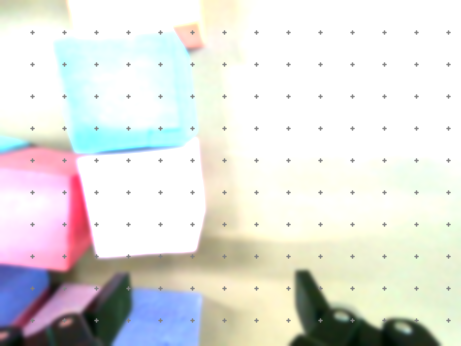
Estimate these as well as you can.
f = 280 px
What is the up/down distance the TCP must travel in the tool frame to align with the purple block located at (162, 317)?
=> Around 2.1 inches down, I think.
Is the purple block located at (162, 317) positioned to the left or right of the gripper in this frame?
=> I'm going with left.
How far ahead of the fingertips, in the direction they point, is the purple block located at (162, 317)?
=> Still 1.6 inches.
